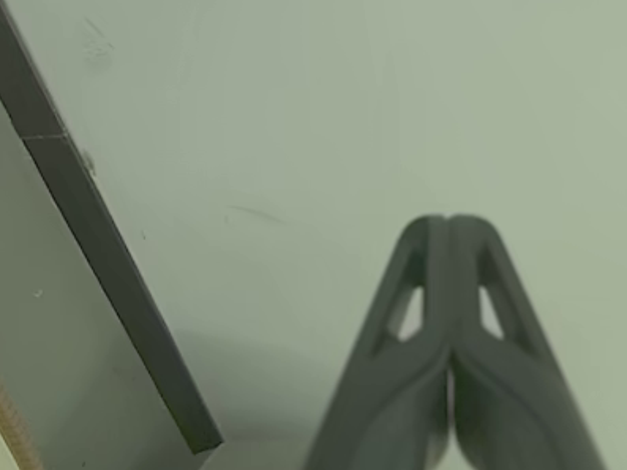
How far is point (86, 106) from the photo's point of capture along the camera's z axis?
0.678 m

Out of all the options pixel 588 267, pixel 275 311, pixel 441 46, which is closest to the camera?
pixel 441 46

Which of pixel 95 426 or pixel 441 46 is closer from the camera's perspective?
pixel 441 46

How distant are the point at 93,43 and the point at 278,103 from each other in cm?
15.2

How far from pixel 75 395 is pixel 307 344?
21.1cm

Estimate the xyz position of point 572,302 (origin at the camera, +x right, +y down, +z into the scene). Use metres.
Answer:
(0.226, 0.061, 0.665)

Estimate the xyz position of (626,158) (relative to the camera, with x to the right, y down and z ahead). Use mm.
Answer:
(239, -56, 563)

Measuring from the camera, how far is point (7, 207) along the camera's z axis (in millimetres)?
697

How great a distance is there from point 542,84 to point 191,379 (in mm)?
512

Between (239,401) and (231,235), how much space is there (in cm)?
23.3

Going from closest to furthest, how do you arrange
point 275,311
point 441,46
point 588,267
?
point 441,46
point 588,267
point 275,311

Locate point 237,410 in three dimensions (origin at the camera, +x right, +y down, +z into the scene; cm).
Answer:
(-7.7, 18.7, 89.1)

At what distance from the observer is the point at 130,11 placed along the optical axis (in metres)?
0.606

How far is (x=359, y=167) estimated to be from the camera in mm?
638

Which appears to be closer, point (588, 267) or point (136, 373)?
point (588, 267)

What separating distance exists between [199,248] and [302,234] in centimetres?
10.4

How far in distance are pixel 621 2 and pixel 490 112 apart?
0.130 meters

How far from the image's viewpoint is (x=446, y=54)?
1.810 feet

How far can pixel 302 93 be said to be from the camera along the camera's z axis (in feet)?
1.997

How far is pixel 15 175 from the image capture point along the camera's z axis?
703 millimetres

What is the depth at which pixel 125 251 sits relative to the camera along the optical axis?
0.776 metres

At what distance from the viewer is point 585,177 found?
58.3 cm

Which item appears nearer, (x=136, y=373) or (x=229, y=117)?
(x=229, y=117)
